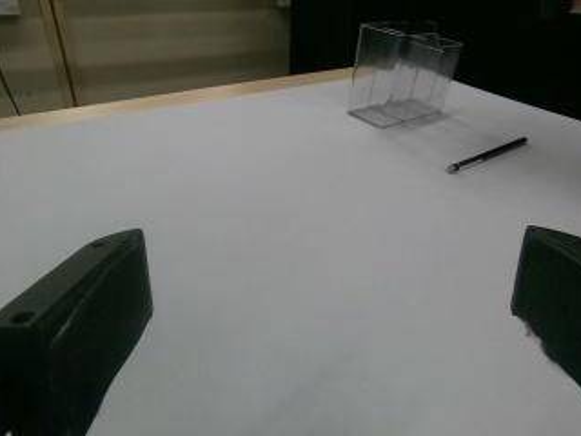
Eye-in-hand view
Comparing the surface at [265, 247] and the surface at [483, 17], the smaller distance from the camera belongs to the surface at [265, 247].
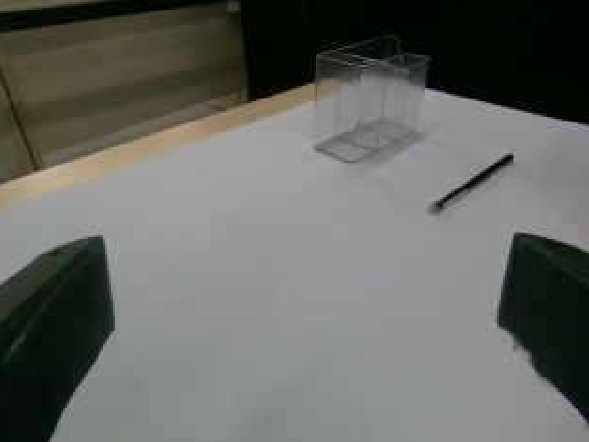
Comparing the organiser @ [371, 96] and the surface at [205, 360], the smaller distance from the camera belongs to the surface at [205, 360].
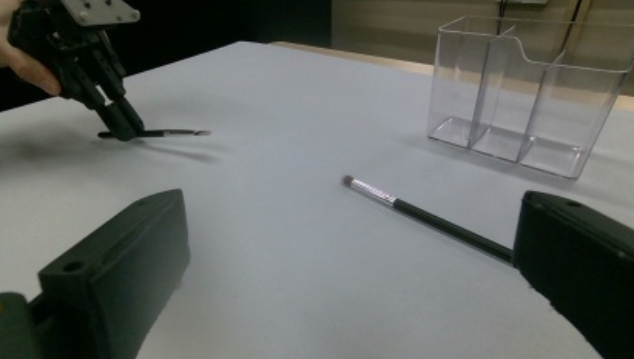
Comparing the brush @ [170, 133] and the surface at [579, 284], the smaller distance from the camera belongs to the surface at [579, 284].
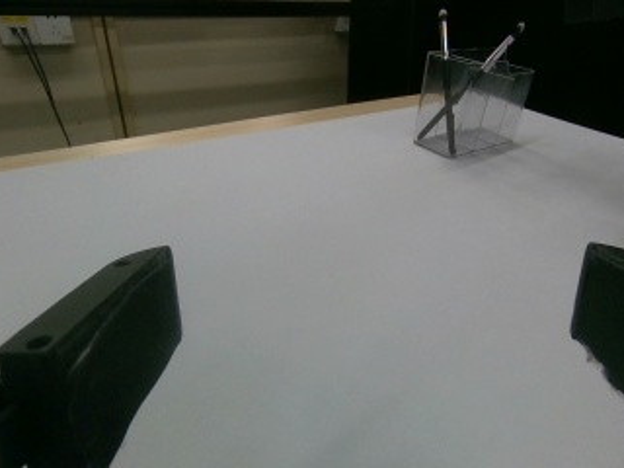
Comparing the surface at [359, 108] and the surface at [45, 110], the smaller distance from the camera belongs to the surface at [359, 108].
